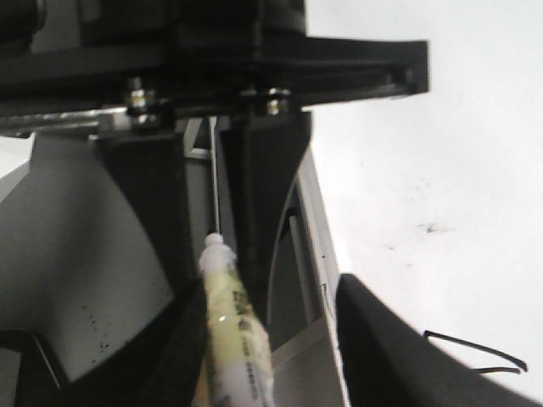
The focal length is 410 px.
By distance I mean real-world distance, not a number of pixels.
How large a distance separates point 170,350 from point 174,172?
0.05 metres

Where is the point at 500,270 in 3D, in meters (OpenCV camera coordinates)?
(0.166, 0.056, 0.309)

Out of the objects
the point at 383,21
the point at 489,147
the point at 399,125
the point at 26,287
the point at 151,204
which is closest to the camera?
the point at 151,204

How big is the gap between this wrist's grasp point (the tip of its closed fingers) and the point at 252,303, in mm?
17

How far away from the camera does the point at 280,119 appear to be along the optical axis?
0.375 feet

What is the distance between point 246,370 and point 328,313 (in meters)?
0.24

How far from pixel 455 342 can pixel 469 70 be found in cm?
24.4

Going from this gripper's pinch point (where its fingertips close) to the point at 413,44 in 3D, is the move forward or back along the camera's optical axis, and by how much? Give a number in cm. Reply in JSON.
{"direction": "forward", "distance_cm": 2.0}

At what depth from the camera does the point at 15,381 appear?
78.4 cm

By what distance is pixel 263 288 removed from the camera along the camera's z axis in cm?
13.3

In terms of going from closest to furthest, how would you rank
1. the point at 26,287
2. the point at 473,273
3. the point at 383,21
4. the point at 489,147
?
the point at 473,273, the point at 489,147, the point at 383,21, the point at 26,287

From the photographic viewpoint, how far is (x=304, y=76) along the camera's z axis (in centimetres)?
12.0

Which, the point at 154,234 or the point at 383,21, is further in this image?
the point at 383,21

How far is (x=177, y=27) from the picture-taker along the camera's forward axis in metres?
0.10

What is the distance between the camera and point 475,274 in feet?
1.03

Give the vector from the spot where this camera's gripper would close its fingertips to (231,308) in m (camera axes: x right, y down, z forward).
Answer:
(-0.013, 0.001, 0.003)

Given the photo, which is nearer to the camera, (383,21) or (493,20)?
(493,20)

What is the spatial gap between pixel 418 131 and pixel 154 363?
1.173 feet

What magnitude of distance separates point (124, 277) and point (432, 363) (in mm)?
1232

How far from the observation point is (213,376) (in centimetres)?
10.4

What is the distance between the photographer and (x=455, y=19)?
1.381ft

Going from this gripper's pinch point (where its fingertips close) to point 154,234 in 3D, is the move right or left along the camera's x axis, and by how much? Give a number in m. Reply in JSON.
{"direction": "left", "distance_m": 0.035}

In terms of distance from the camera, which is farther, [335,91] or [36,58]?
[335,91]

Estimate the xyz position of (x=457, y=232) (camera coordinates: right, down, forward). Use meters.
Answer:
(0.145, 0.030, 0.332)

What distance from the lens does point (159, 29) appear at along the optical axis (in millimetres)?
97

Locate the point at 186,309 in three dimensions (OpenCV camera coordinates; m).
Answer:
(-0.020, 0.026, 0.092)

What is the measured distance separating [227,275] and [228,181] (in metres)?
0.03
